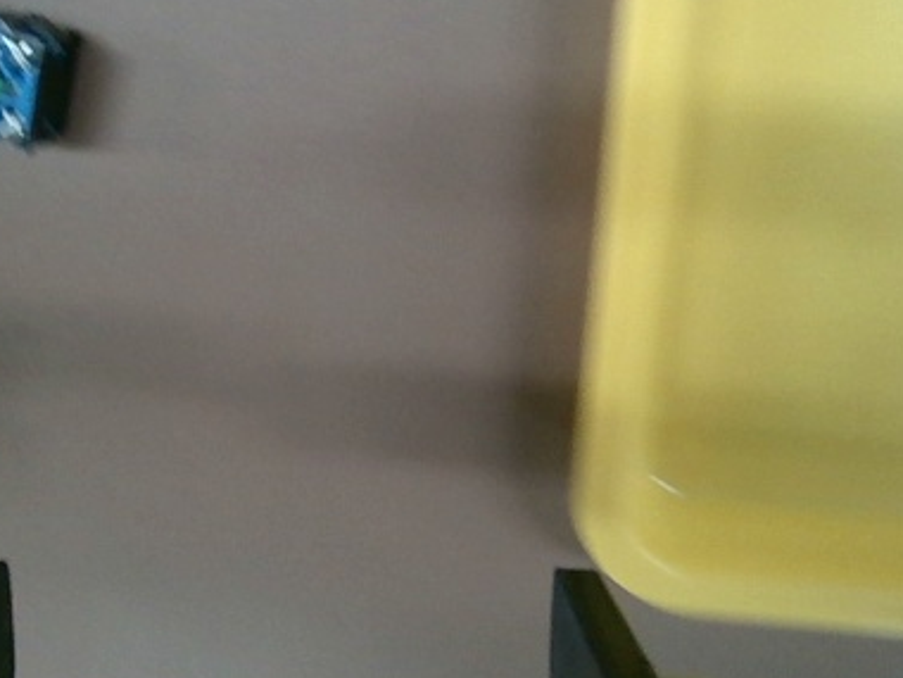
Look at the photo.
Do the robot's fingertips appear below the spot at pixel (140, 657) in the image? No.
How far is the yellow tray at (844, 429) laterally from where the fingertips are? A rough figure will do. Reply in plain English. Laterally, the yellow tray at (844, 429) lies away from the gripper tips by 16 cm right.
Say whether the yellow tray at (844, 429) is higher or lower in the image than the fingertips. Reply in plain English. The yellow tray at (844, 429) is higher in the image.
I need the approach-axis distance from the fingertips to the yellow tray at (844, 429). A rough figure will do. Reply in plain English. In the pointing direction, the distance still to close between the jaws and the yellow tray at (844, 429) is 11 cm.
